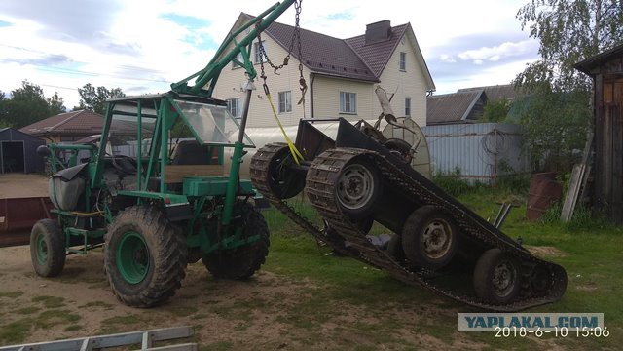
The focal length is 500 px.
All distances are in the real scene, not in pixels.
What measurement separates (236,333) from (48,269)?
358 cm

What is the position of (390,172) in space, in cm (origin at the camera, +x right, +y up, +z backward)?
(80, 3, -506)

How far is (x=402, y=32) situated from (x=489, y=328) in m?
24.3

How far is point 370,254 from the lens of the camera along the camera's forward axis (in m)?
5.10

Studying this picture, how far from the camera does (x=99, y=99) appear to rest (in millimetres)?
72375

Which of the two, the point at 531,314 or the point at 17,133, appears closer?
the point at 531,314

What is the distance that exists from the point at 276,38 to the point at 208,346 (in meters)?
20.7

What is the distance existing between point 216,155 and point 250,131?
10270 mm

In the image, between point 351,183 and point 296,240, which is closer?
point 351,183

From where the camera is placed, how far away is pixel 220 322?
533 centimetres

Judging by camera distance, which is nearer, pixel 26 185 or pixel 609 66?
pixel 609 66

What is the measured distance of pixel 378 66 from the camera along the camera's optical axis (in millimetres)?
25984

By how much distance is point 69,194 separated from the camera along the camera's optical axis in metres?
6.88

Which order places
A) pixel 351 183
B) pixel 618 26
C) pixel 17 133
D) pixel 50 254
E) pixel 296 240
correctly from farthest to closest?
pixel 17 133, pixel 618 26, pixel 296 240, pixel 50 254, pixel 351 183

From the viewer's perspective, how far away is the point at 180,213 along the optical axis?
5.53 m

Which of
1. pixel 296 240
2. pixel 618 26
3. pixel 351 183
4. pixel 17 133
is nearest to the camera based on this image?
pixel 351 183

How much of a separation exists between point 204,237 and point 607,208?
27.0 ft

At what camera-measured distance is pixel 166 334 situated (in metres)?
4.75

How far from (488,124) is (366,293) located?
1175 cm

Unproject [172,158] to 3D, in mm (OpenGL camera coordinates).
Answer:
(-1694, 208, -6137)

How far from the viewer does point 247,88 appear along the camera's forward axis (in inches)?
230

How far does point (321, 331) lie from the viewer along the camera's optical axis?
5.05 meters

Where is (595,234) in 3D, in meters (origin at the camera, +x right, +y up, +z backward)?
(5.33, -1.11, -9.43)
